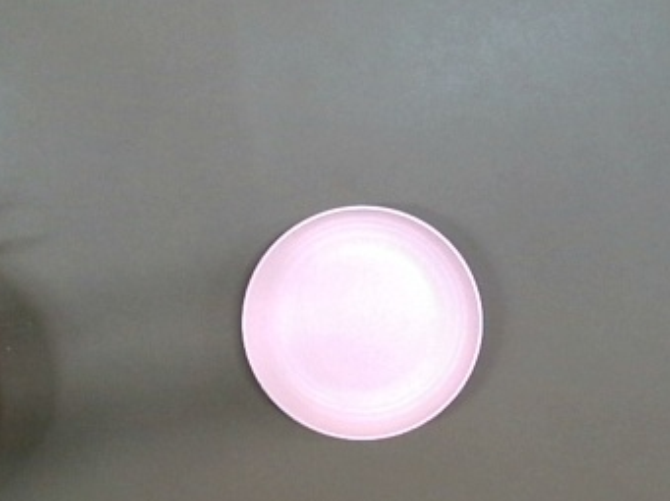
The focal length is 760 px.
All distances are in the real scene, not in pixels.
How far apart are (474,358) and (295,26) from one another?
30.6cm

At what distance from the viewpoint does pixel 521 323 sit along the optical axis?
639mm

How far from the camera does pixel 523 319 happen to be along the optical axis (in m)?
0.64

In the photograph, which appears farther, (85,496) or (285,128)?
(85,496)

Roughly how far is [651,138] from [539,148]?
92 millimetres

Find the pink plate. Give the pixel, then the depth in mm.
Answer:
(364, 321), 637 mm

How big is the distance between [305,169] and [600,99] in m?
0.25

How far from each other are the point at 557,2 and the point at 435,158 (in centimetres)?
15.6

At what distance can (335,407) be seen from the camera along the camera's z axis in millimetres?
643

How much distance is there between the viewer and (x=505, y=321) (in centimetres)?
63.9

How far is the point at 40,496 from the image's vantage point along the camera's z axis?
682 mm

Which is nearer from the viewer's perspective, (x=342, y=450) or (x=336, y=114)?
(x=336, y=114)

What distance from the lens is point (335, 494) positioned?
669mm

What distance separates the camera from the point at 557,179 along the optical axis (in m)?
0.62

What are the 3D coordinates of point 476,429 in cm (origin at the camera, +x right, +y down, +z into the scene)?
(12.4, 15.6, 65.4)

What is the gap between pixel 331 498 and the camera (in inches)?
26.37

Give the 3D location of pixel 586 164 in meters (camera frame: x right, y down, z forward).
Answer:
(0.207, -0.071, 0.618)
